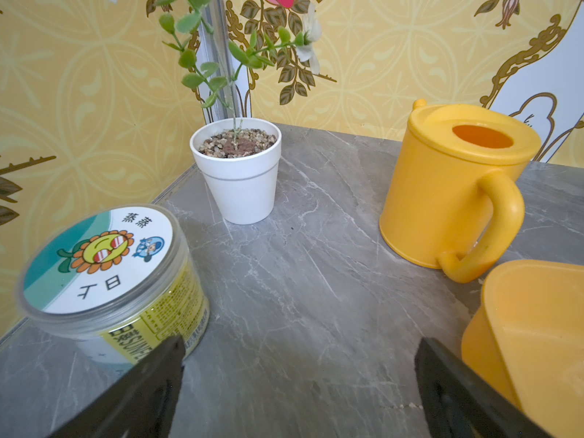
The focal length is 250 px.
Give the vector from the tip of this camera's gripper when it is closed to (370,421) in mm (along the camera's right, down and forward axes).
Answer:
(47, 69, 57)

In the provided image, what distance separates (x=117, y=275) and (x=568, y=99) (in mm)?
565

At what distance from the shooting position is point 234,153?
9.43 inches

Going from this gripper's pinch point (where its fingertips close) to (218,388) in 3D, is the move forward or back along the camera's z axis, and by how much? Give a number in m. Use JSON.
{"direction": "forward", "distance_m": 0.069}

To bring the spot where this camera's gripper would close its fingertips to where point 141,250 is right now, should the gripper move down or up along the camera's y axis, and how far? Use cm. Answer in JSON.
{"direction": "up", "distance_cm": 3.2}

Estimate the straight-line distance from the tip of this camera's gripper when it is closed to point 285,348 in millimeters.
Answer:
97

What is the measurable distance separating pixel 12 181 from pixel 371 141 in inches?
17.76

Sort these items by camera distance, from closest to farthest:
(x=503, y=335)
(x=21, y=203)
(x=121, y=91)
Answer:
(x=503, y=335)
(x=21, y=203)
(x=121, y=91)

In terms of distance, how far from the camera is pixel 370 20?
1.180 feet

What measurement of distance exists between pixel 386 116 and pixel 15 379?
1.700 feet

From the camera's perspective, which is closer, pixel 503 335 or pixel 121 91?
pixel 503 335

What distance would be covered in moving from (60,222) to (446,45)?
0.539m

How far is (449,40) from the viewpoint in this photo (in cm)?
34.4

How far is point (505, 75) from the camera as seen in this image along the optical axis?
34.7 centimetres

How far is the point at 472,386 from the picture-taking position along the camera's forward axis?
7.0cm

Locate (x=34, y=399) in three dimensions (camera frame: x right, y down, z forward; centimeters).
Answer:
(-16.5, 10.8, 16.1)

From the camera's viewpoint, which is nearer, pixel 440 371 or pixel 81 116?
pixel 440 371

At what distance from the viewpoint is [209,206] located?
298mm

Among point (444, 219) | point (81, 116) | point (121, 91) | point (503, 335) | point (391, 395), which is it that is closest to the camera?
point (503, 335)

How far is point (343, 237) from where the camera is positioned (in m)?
0.262

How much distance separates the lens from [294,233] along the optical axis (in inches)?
10.43

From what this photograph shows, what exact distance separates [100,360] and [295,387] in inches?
4.72

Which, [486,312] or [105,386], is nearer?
[486,312]

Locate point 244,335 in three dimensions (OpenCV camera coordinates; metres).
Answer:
(-0.036, 0.083, 0.190)

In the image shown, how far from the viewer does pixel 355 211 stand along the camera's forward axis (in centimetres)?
29.1

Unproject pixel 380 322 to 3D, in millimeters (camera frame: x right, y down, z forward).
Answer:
(71, 78, 197)

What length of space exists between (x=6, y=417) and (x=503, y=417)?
255 millimetres
